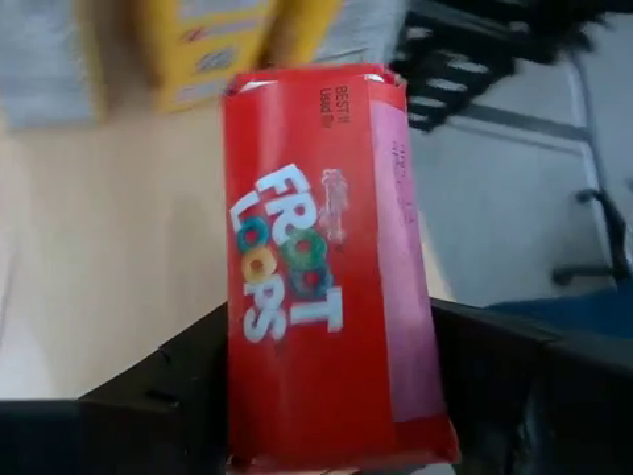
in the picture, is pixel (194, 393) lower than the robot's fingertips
Yes.
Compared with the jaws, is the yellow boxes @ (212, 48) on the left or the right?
Left.
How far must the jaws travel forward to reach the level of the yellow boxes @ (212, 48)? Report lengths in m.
~0.100 meters.
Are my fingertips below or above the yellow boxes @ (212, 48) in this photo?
Below.
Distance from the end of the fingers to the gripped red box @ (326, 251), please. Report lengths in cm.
~3.6 centimeters.
